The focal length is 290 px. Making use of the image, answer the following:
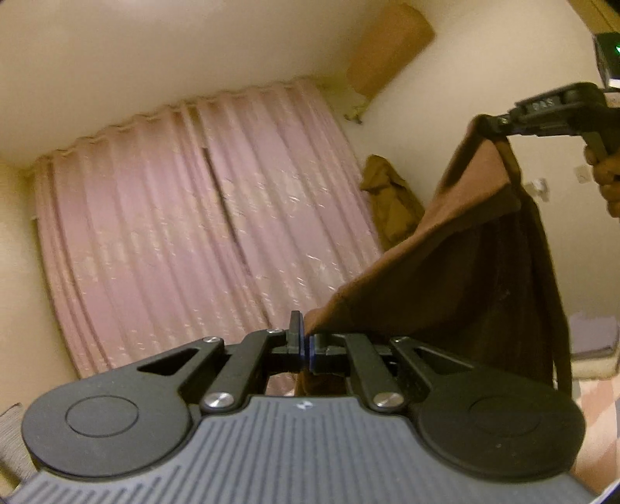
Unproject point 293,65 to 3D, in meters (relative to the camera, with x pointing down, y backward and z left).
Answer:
(-1.555, -2.138, 0.097)

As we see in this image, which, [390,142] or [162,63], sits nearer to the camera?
[162,63]

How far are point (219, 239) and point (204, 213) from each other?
214 millimetres

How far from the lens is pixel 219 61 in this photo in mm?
1721

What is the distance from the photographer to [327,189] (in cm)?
228.1

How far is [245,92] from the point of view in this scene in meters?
2.193

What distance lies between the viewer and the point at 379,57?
1891 millimetres

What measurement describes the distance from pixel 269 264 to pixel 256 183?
0.604 metres

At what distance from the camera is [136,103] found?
1.705m

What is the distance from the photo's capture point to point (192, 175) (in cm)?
194.7

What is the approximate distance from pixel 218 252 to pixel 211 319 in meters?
0.462

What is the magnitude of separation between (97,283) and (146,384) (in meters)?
2.084

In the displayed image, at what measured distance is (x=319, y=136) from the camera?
92.40 inches

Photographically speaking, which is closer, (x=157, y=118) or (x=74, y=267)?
(x=74, y=267)

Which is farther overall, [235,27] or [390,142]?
[390,142]

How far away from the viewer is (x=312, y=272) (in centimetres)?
212.2

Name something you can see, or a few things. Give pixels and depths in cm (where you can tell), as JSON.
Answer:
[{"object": "dark brown garment", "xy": [457, 271]}, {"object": "pink curtains", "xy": [186, 216], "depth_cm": 189.2}]

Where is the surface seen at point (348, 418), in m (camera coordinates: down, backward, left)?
(0.037, -0.055, -0.009)
